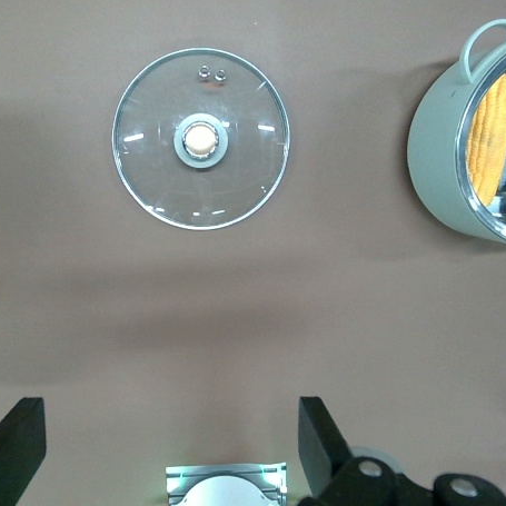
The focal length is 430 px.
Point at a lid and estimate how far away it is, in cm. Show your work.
Position in the image: (200, 128)
Endpoints: (200, 48), (200, 228)
Size in pixels = 228 - 48 = 180 px
Physical size ≈ 23.9 cm
Depth = focal length · physical size / size in pixels = 430 · 23.9 / 180 = 57.1 cm
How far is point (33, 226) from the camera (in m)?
0.607
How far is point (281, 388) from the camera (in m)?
0.659
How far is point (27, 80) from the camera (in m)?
0.568
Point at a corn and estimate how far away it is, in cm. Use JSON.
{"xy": [492, 127], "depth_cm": 50.6}
